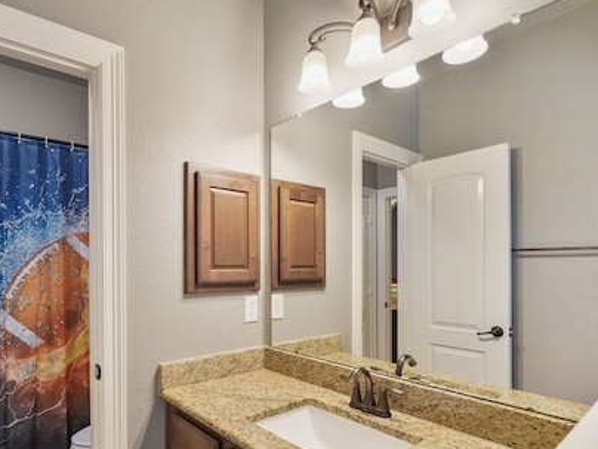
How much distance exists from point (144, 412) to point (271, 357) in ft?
2.01

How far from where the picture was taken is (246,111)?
1856 millimetres

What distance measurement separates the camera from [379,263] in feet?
4.96

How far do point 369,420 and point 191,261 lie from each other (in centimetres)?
89

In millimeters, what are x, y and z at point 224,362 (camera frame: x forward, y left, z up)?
(1610, 339, -614)

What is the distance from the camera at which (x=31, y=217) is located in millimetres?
2020

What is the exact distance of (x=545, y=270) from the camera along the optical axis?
113 centimetres

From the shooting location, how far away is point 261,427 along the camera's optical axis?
3.78 ft

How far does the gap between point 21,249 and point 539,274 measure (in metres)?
2.37

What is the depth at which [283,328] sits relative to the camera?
1.76 meters

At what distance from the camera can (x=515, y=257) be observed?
118 cm

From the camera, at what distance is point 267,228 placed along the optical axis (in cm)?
185

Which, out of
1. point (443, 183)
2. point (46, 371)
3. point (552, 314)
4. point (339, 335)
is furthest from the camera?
point (46, 371)

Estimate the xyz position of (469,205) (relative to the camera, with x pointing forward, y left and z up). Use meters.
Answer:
(1.27, -0.51, 0.05)

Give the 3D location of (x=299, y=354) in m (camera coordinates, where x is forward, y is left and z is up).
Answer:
(1.64, 0.01, -0.57)

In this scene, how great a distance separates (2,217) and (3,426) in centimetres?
116

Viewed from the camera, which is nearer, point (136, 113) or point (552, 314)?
point (552, 314)

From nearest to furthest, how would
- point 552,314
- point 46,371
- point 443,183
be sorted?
1. point 552,314
2. point 443,183
3. point 46,371

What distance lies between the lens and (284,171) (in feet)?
6.04

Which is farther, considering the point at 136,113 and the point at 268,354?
the point at 268,354

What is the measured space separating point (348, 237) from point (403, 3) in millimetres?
843

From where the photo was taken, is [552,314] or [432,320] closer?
[552,314]

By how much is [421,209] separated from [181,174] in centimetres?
94
